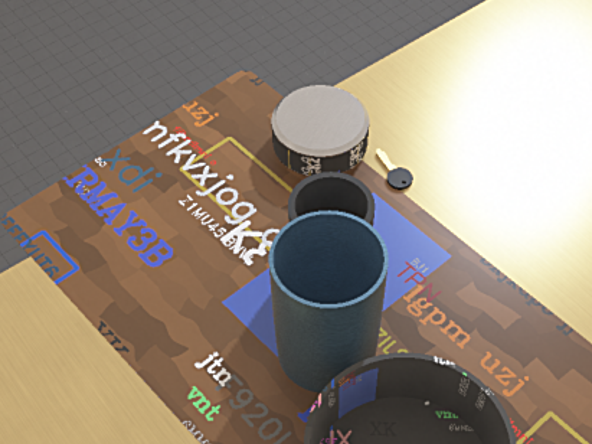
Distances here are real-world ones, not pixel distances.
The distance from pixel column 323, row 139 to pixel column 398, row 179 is 0.074 m.
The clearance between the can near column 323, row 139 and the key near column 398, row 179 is 0.009 m.
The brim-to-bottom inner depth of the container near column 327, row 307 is 0.117 m.
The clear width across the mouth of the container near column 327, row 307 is 0.074 m.
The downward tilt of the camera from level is 52°.
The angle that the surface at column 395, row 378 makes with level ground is 89°.
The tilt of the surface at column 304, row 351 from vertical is 1°.
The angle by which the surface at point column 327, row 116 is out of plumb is 90°.
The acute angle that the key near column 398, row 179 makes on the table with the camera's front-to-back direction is 17°.
